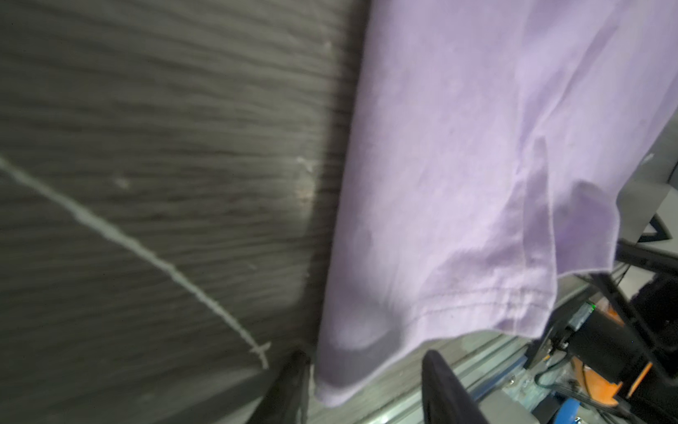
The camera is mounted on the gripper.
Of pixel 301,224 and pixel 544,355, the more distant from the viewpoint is pixel 544,355.
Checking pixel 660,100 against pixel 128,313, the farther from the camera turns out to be pixel 660,100.
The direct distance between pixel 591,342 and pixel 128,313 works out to 43.2 centimetres.
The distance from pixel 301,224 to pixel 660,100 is 21.4 centimetres.
